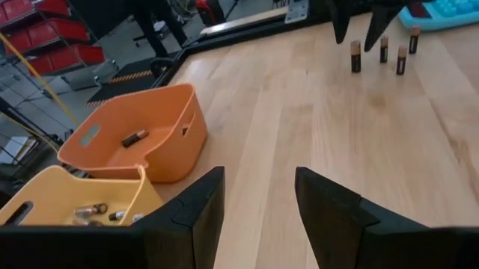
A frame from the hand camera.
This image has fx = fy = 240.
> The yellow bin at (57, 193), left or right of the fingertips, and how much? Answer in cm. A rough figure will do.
Left by 27 centimetres.
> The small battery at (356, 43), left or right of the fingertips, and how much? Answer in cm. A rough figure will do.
Right by 16 centimetres.
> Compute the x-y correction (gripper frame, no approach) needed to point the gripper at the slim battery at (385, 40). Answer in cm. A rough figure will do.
Right by 20 centimetres; up by 7 centimetres.
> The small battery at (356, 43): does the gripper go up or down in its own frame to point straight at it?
Up.
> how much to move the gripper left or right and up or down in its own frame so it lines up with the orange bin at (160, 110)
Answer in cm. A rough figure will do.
Left by 15 centimetres; down by 4 centimetres.
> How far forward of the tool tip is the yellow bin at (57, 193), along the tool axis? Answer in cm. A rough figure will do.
20 centimetres.
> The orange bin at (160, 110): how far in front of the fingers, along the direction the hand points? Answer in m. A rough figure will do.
0.31 metres.
